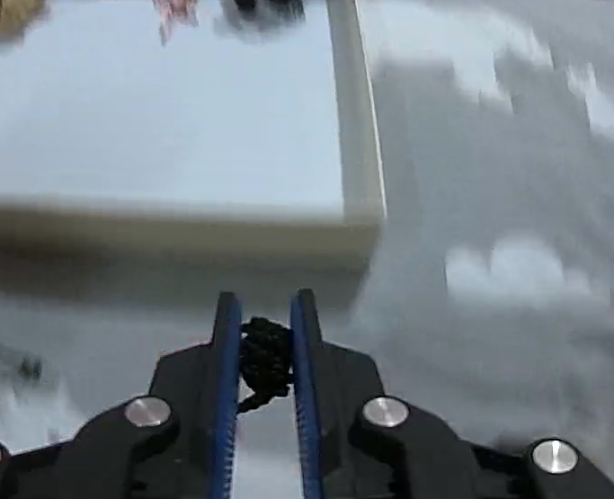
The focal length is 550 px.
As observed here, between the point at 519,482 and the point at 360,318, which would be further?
the point at 360,318

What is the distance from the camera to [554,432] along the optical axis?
0.199 m

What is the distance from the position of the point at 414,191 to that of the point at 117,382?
16.1 cm

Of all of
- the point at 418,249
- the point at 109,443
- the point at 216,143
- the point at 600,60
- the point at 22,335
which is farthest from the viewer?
the point at 600,60

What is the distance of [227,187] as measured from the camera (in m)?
0.257

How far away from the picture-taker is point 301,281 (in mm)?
232

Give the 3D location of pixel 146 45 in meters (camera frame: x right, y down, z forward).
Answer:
(-0.099, -0.125, 0.315)

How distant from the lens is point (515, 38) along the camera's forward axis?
339 millimetres

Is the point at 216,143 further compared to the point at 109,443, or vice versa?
the point at 216,143

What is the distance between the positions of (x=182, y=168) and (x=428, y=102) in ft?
0.464

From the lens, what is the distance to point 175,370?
0.093 meters

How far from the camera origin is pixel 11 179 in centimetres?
25.0

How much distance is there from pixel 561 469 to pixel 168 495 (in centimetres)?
5.1

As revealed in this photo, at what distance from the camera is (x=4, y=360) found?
0.651 feet

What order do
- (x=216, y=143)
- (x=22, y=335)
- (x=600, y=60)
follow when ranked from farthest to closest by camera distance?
(x=600, y=60) > (x=216, y=143) > (x=22, y=335)

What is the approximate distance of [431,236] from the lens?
0.250 meters

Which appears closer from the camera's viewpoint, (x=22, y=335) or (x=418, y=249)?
(x=22, y=335)

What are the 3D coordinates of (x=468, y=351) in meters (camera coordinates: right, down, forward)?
(0.066, 0.043, 0.219)

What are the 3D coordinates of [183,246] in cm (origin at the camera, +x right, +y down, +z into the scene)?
(-5.1, -0.1, 22.6)

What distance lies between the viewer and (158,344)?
0.692 ft

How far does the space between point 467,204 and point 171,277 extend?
143 millimetres

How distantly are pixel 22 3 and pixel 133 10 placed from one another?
0.079 m
